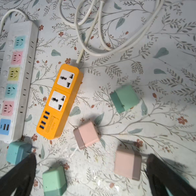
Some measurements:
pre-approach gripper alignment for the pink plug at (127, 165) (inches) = right: 2 / down: 4
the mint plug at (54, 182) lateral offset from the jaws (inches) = left: 3
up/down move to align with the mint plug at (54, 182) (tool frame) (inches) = down: 6
